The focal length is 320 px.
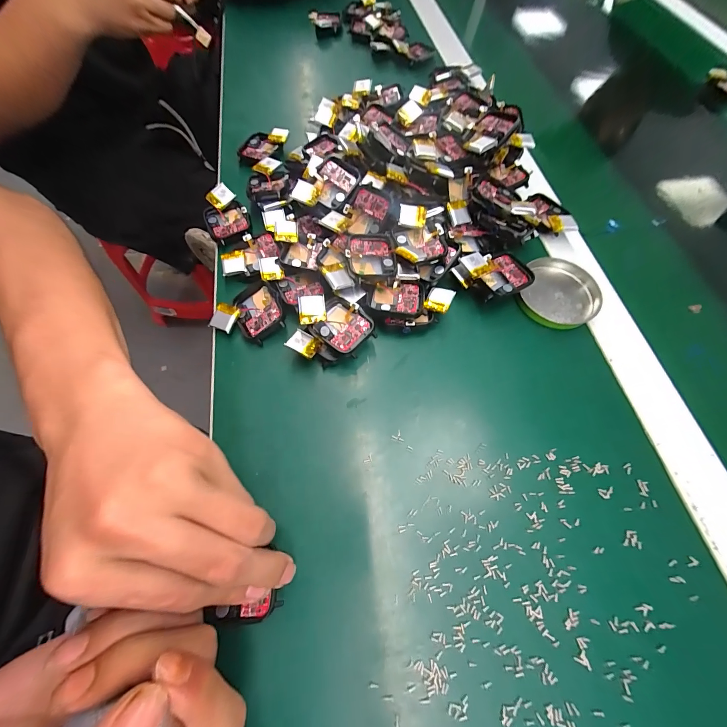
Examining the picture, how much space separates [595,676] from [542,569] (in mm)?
50

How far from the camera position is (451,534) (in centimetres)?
19.2

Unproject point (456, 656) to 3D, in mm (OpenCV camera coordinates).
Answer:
(50, 155, 168)

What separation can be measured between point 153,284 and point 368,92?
1.12 meters

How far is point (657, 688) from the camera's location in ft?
0.54

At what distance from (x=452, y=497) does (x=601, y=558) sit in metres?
0.09

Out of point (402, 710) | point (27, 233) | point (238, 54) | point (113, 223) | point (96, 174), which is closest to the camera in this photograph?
point (402, 710)

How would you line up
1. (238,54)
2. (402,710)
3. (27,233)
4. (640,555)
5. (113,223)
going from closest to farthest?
(402,710) < (640,555) < (27,233) < (238,54) < (113,223)

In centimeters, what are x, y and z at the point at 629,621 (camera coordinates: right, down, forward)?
(14.8, 14.3, 17.5)

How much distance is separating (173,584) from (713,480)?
12.55 inches

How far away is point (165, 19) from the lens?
384 millimetres

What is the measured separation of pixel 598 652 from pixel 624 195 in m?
1.58

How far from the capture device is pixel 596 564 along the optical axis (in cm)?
18.7

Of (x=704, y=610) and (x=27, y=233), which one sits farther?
(x=27, y=233)

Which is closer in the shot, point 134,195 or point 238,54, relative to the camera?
point 238,54

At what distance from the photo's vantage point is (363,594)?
0.18 m

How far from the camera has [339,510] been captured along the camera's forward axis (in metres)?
0.20

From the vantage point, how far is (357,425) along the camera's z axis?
0.22 meters

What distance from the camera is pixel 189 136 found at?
0.59 metres

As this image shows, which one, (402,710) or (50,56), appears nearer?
(402,710)

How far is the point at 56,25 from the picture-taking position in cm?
36.2

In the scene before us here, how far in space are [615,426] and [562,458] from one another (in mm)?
49

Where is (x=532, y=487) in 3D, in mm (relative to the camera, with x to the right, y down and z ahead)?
(109, 80, 204)
